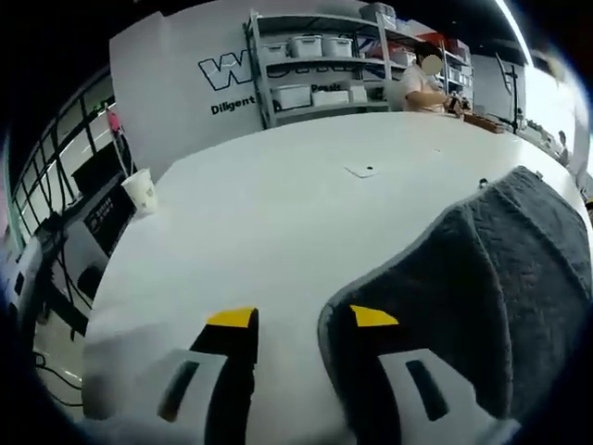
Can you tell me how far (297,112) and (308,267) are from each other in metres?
2.04

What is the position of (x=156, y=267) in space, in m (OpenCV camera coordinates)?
(-0.178, 0.056, 0.189)

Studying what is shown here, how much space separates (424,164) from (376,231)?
22.1 cm

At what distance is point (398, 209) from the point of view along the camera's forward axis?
0.681 feet

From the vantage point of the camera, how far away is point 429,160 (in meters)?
0.31

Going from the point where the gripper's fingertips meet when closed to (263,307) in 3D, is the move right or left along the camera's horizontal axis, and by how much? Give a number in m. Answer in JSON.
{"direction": "left", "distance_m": 0.026}

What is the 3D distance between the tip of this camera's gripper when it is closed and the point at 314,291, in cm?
2.4

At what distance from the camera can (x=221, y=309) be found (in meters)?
0.14

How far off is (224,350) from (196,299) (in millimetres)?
104

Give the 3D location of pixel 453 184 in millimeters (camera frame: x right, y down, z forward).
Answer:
(238, -58, 231)

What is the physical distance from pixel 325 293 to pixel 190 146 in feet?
8.20

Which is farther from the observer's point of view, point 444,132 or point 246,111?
point 246,111

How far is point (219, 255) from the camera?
0.633 ft

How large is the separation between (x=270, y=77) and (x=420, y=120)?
2.04 m

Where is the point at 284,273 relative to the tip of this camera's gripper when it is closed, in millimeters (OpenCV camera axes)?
(-11, -7, 39)

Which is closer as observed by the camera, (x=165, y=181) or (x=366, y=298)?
(x=366, y=298)

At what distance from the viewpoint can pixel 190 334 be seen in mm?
121

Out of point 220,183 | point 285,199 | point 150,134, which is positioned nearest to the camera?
point 285,199

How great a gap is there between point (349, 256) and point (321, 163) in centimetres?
22.3

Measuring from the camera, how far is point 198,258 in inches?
7.60

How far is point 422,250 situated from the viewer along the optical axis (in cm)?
14.7

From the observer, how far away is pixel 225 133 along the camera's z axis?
211.4cm

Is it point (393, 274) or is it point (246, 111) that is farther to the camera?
point (246, 111)

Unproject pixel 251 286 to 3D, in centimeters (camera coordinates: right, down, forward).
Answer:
(-4.2, 5.4, 15.7)

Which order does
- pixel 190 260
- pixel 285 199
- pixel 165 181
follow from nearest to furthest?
pixel 190 260 → pixel 285 199 → pixel 165 181

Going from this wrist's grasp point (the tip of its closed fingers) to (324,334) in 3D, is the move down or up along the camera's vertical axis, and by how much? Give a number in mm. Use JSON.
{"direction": "down", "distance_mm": 22}

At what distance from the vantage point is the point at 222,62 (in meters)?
1.60
